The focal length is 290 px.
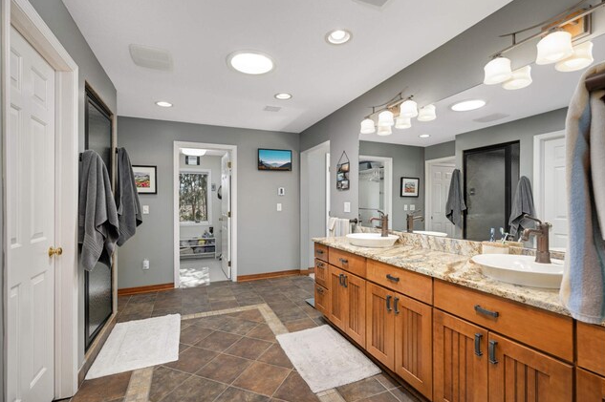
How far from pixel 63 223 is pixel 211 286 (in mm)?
2583

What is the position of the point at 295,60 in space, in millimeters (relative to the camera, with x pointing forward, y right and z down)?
(2355, -55, -1159)

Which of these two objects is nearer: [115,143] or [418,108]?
[418,108]

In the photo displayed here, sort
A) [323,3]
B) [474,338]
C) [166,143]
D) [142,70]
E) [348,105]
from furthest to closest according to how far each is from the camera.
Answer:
[166,143] > [348,105] > [142,70] > [323,3] > [474,338]

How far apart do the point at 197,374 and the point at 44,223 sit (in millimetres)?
1390

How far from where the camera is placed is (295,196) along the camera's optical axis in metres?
4.81

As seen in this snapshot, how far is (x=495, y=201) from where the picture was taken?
190 centimetres

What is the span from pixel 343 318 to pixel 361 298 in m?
0.37

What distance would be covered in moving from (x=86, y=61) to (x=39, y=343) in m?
1.89

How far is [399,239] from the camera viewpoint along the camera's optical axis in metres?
2.64

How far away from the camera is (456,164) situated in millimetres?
2189

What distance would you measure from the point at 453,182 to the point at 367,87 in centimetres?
132

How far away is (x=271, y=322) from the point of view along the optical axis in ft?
9.57

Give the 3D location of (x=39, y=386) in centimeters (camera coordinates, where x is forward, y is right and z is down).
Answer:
(160, -146, 103)

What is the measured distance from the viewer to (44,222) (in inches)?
65.1

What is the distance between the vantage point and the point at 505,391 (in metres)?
1.22

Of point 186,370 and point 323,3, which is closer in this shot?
point 323,3

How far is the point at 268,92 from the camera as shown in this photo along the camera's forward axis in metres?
3.04

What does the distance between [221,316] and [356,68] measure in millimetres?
2806

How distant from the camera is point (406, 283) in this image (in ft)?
5.82

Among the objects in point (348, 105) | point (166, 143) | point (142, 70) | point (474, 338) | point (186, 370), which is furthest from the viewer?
point (166, 143)

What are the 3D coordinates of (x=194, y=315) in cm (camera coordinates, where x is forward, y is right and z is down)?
(311, -117, 124)

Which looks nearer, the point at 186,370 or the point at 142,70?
the point at 186,370
